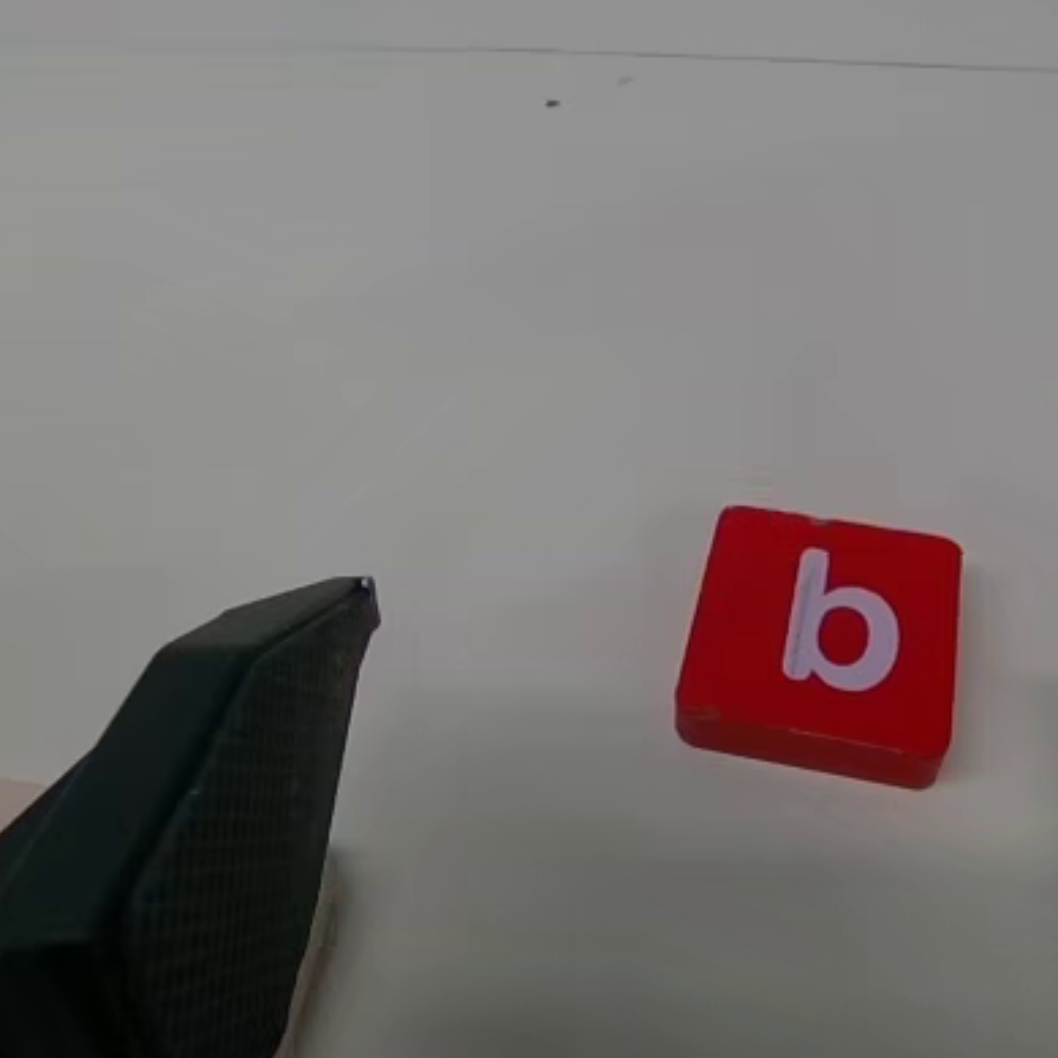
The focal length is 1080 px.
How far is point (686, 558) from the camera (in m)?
0.146
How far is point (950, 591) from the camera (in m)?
0.130
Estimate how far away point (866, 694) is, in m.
0.122
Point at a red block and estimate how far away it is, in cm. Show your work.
Position in the image: (820, 659)
Edge pixels: (693, 618), (955, 668)
Apparent span = sqrt((955 - 693)^2 + (668 - 618)^2) = 267 px
True span: about 3.1 cm
Distance from the camera = focal length * true span / apparent span = 1080 * 3.1 / 267 = 12.5 cm
